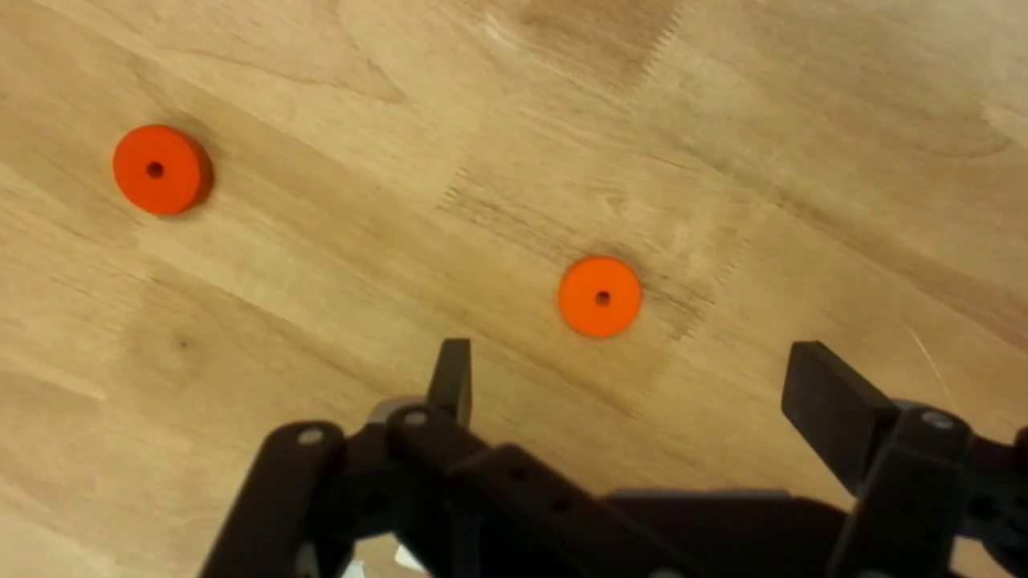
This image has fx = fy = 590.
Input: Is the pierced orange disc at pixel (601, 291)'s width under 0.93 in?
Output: No.
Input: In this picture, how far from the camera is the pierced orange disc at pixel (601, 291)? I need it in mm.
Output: 265 mm.
